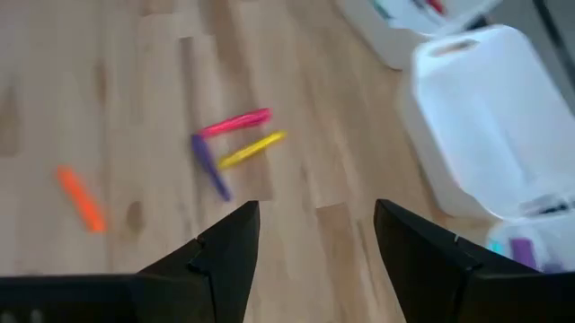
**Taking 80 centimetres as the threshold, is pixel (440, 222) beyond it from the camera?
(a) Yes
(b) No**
b

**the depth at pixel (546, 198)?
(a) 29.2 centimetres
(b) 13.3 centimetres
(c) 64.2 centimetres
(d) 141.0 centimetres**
a

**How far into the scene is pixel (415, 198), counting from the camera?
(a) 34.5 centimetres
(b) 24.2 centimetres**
a

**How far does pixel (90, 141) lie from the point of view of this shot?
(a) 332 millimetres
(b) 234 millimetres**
a

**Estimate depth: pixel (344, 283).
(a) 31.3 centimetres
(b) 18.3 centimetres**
a

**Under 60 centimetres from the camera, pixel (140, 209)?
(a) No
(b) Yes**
b

